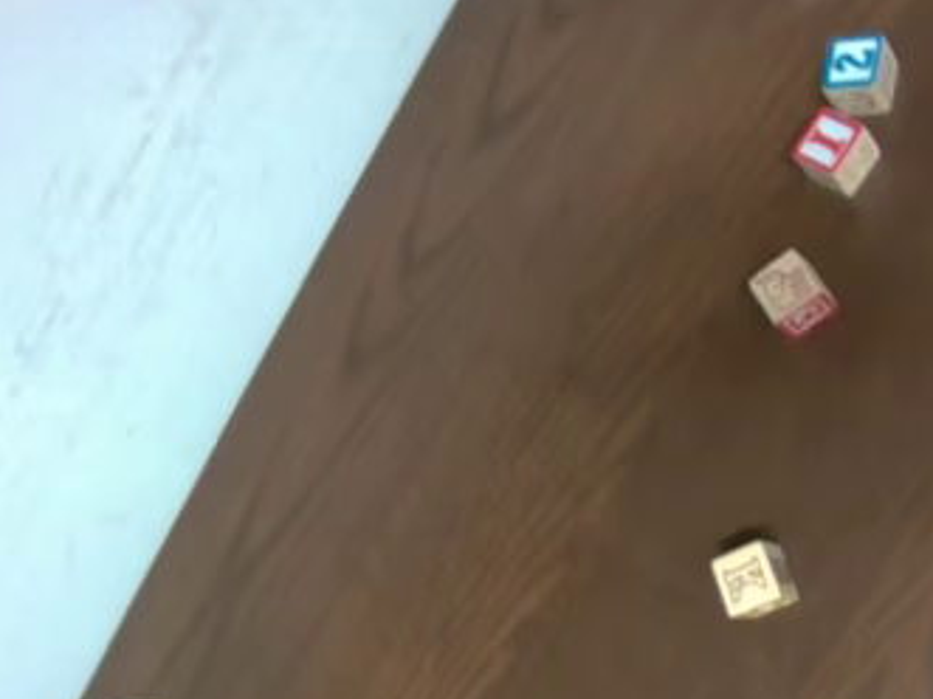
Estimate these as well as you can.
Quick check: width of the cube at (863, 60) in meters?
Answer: 0.039 metres
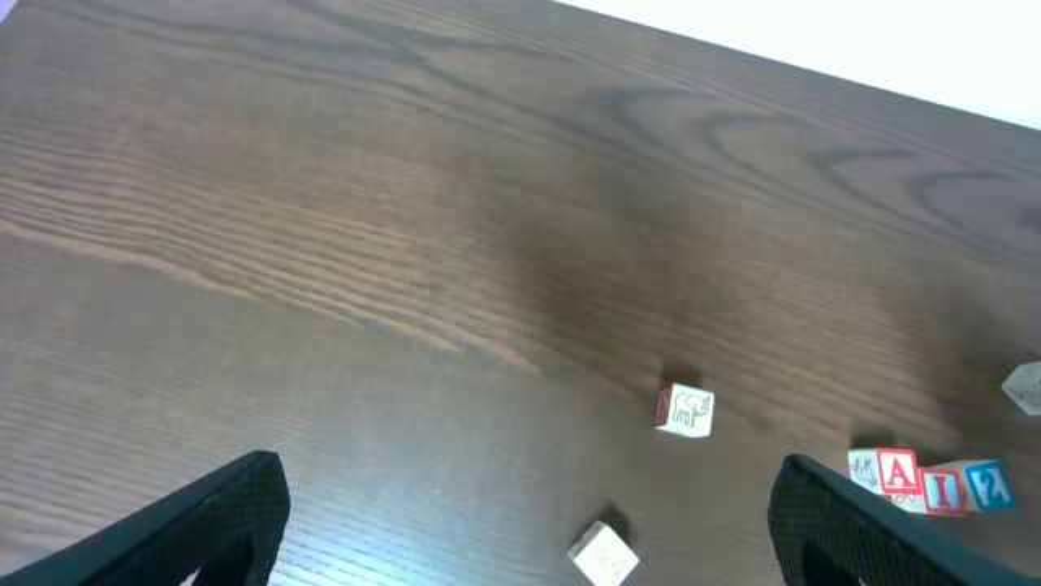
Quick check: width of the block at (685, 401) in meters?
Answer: 0.037 metres
